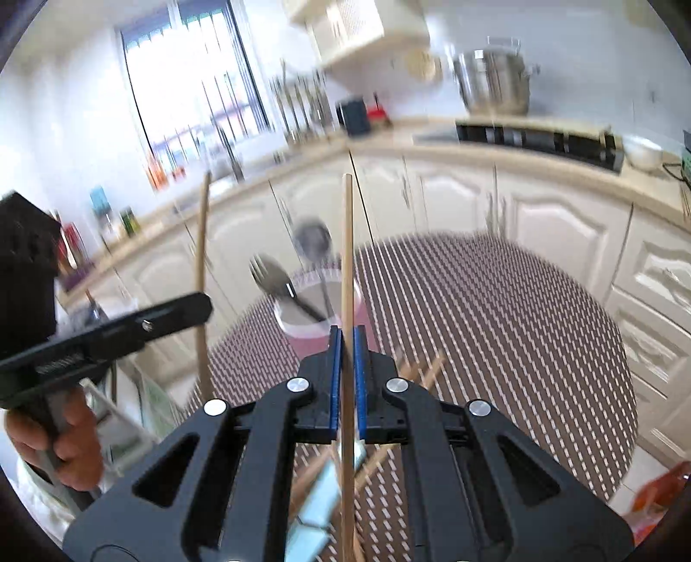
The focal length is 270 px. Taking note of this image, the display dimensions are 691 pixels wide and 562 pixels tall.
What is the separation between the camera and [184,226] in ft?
3.242

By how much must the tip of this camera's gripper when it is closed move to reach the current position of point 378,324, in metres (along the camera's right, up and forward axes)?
(0.039, -0.035, 0.201)

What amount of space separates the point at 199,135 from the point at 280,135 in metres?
0.549

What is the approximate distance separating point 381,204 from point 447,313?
38.86 inches

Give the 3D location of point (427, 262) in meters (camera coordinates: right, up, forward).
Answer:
(0.129, 0.008, 0.411)

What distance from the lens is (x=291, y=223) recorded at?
1236 mm

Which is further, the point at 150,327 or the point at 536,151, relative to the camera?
the point at 536,151

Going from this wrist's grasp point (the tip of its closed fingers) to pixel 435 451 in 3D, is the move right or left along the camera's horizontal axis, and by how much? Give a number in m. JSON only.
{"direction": "right", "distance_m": 0.020}

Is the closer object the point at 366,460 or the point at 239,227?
the point at 366,460

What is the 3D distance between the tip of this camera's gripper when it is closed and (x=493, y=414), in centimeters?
8.2

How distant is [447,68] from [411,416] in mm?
1540

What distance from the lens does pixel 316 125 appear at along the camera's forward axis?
162.7 cm

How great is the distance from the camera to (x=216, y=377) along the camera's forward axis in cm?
31.2

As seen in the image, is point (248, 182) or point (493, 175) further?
point (248, 182)

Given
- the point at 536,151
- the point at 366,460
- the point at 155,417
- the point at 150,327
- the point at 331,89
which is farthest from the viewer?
the point at 331,89

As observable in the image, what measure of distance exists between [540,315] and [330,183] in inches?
45.18

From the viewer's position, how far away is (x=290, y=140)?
159.4 centimetres

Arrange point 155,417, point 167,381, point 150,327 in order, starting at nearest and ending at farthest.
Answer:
point 150,327 < point 155,417 < point 167,381

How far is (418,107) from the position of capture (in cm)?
137.5

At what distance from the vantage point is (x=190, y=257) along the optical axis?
1042mm

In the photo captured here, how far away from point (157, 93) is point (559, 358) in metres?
2.123

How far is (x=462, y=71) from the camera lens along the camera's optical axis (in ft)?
2.190

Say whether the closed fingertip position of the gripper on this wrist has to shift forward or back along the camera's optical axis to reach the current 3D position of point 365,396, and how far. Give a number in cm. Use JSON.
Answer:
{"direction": "back", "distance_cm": 5.6}

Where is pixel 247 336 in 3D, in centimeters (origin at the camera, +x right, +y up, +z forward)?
(-14.8, -10.4, 37.1)

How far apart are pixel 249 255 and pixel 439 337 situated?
41.85 inches

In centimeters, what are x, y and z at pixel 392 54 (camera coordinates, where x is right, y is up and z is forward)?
(28.8, 132.4, 124.9)

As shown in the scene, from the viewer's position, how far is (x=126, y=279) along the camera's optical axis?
0.913m
